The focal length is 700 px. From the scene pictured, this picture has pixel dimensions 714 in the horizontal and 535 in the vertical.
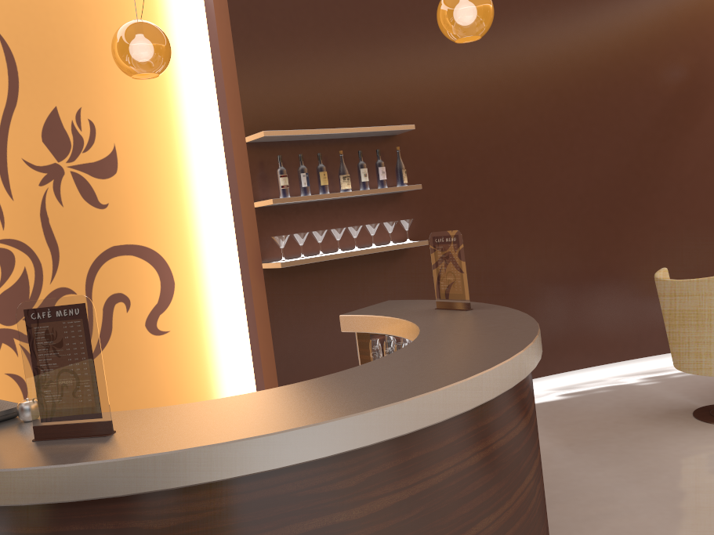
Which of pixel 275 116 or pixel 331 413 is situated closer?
pixel 331 413

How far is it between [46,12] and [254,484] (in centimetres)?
392

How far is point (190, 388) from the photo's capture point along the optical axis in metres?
5.20

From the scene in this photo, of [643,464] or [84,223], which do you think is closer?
[643,464]

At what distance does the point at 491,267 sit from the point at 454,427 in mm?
3696

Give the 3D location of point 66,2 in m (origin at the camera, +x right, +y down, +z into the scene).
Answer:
(-1.96, -1.78, 4.64)

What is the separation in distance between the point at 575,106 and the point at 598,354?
2.16 m

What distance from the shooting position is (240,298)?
18.2 feet

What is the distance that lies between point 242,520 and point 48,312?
0.82 metres

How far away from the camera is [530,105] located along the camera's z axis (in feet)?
19.2

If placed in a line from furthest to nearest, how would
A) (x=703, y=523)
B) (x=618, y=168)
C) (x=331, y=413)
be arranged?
(x=618, y=168) → (x=703, y=523) → (x=331, y=413)

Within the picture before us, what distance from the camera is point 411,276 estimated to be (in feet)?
17.9

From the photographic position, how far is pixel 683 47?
20.1 ft

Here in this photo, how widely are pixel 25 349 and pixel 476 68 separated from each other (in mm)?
4527

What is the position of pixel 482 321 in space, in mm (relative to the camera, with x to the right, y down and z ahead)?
(571, 246, 3178)

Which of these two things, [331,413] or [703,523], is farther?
[703,523]

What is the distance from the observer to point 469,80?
5655 millimetres

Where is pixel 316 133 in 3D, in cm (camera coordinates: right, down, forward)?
(-28, -92, 475)

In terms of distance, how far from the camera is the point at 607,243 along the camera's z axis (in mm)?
6086

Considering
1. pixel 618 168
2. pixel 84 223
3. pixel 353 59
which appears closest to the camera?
pixel 84 223

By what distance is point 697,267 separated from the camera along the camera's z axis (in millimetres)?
6255

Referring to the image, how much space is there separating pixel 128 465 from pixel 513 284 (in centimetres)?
451

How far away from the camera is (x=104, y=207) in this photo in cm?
478
